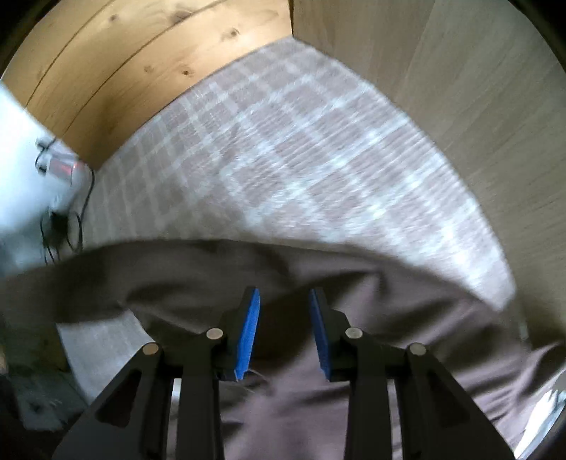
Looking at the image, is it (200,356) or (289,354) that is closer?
(200,356)

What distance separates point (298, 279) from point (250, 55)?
0.850 ft

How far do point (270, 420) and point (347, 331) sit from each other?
135 mm

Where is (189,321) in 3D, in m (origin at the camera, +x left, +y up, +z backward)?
(0.075, -0.068, -0.151)

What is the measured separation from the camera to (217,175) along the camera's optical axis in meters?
0.168

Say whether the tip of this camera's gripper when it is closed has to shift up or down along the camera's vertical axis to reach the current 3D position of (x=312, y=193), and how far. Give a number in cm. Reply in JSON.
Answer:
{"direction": "up", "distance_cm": 6.6}

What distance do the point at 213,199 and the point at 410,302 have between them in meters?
0.166

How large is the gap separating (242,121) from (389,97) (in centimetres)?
14.0

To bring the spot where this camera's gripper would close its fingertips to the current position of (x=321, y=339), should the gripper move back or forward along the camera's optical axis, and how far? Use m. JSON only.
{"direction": "back", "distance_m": 0.049}

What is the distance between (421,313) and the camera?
0.123 meters

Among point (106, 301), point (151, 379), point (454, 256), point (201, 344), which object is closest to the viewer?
point (151, 379)

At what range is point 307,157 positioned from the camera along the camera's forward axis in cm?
15.6

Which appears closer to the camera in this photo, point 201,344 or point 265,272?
point 201,344

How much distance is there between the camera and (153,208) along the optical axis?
177mm

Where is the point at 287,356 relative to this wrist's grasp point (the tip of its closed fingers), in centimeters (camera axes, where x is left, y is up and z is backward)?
(-0.1, -4.7, -0.4)

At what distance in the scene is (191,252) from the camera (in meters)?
0.164

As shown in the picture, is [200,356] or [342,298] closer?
[200,356]

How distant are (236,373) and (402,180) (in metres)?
0.156

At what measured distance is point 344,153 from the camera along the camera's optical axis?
151 millimetres

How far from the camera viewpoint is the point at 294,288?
14.7 cm

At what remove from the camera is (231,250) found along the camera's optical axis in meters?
0.158

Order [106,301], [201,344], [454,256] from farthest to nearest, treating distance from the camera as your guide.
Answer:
1. [106,301]
2. [454,256]
3. [201,344]

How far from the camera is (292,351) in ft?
0.440

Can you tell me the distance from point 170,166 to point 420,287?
0.235 metres

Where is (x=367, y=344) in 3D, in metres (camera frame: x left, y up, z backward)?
(-0.030, -0.040, -0.068)

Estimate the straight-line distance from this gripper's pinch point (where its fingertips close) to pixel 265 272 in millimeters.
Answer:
29

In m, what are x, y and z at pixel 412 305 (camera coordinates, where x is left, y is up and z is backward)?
(-0.089, -0.049, -0.127)
